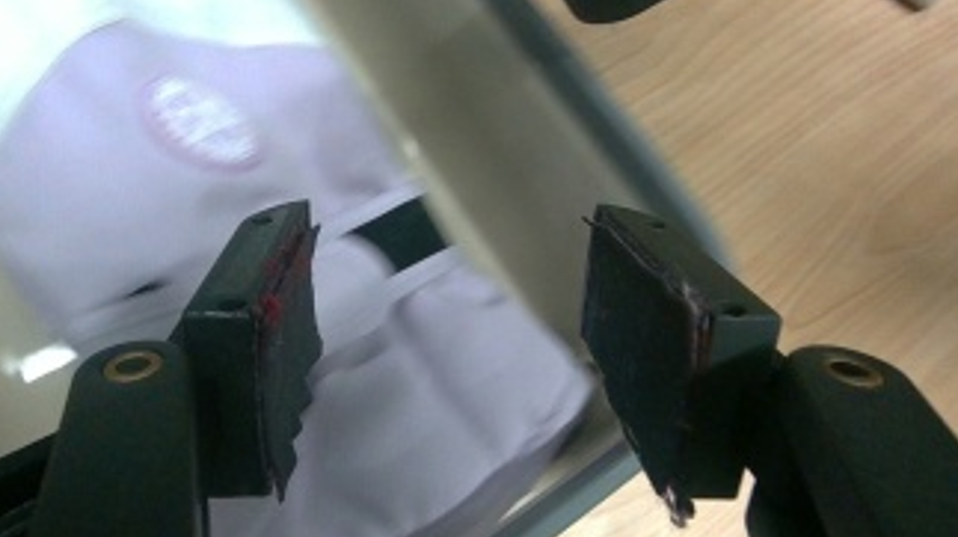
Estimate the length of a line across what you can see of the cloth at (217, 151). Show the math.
True span ~ 9.8 cm
Opposite edges: (21, 288), (340, 66)
Span in the image = sqrt((340 - 21)**2 + (288 - 66)**2) = 389 px
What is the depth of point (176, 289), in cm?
13.6
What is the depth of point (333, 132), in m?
0.172
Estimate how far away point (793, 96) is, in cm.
29.6
